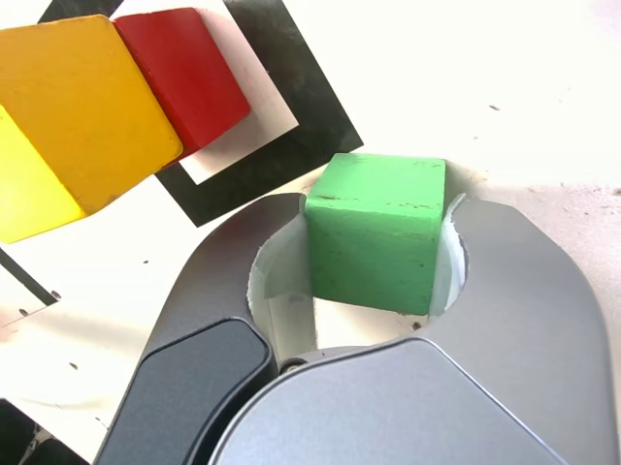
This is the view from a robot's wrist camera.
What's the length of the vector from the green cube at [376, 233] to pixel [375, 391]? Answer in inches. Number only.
2.3
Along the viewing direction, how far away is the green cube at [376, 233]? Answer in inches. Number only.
4.3
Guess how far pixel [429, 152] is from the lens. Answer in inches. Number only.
5.3
